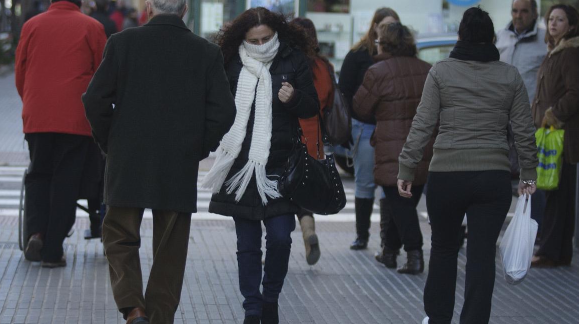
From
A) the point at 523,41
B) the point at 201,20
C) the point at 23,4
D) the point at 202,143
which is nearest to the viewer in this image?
the point at 202,143

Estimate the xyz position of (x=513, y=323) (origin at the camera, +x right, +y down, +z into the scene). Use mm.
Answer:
(1314, 951, 11071)

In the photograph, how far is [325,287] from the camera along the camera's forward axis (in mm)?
12638

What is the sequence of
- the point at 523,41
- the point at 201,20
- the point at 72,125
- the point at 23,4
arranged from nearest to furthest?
the point at 72,125 < the point at 523,41 < the point at 201,20 < the point at 23,4

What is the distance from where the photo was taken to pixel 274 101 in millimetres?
10025

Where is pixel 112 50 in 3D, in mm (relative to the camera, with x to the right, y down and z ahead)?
(-792, -498, 8434)

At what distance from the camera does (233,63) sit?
10.2 meters

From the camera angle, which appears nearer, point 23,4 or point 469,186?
point 469,186

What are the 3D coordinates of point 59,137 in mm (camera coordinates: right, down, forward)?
(-1555, -164, 12748)

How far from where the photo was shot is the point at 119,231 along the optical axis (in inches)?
342

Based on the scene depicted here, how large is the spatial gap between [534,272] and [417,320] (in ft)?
10.6

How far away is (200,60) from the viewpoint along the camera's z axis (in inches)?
340

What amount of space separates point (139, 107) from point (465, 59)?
6.37 ft

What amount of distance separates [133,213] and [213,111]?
1.97ft

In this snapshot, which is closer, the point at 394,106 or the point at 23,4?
the point at 394,106

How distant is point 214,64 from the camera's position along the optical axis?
343 inches

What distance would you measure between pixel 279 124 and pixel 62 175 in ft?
10.2

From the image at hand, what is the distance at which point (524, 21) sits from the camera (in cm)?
1512

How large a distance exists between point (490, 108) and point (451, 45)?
14.4m

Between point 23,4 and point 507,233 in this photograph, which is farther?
point 23,4

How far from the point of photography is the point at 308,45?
34.4 ft

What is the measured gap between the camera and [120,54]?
843 centimetres

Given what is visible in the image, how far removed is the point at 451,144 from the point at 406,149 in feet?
1.09
